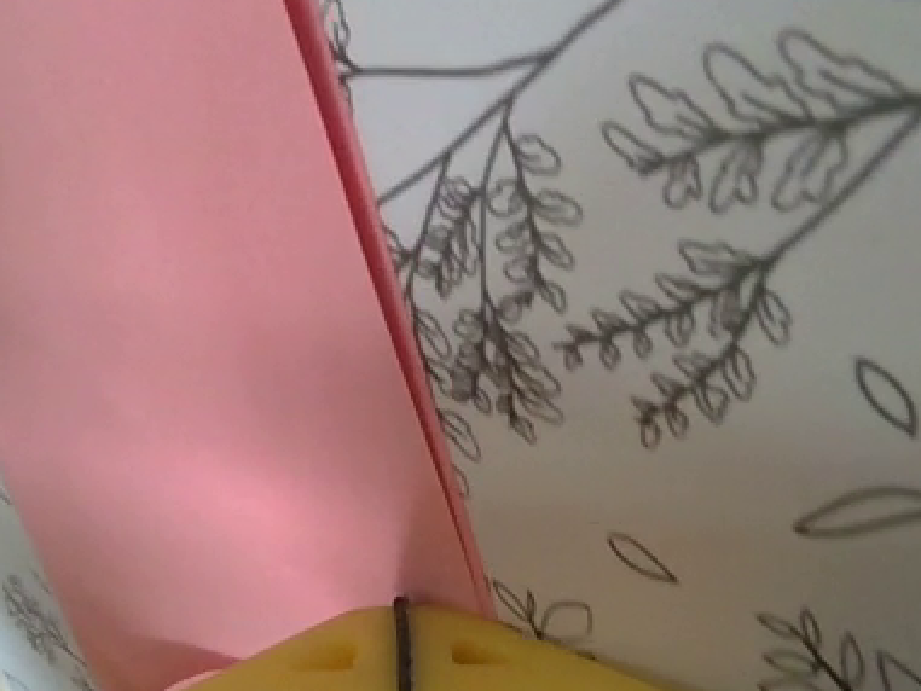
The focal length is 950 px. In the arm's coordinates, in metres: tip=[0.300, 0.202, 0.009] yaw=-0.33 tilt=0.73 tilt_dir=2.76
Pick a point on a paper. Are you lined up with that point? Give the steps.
Paper: at (122, 271)
Spot straight below the gripper: (415, 643)
Gap right in the image ≈ -0.042 m
Gap up in the image ≈ 0.030 m
Image right, in the arm's axes = (cos(yaw), sin(yaw)) = (cos(-0.33), sin(-0.33)) = (0.946, -0.324)
Image up, in the arm's axes = (-sin(yaw), cos(yaw)) = (0.324, 0.946)
Move = gap right × image right + gap up × image up = -0.042 × (0.946, -0.324) + 0.030 × (0.324, 0.946) = (-0.030, 0.042) m
Target = tip + move = (0.300, 0.202) + (-0.030, 0.042) = (0.270, 0.244) m
Length of the move = √((-0.030)² + 0.042²) = 0.052 m
Lined up (within 0.02 m)? 0.052 ≥ 0.02, so no
